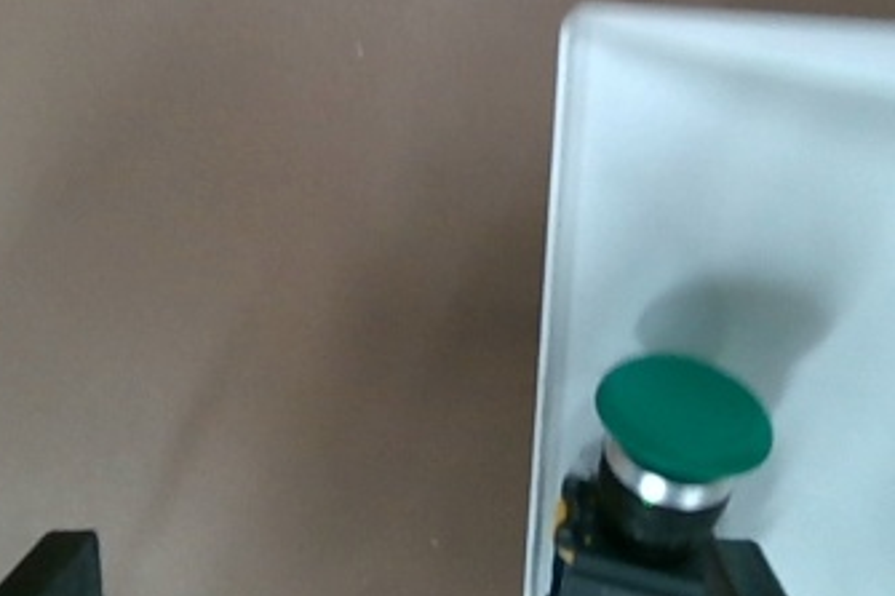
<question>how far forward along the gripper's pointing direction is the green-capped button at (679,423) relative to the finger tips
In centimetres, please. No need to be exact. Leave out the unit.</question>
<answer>6</answer>
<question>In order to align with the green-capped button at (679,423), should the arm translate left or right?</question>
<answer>right</answer>
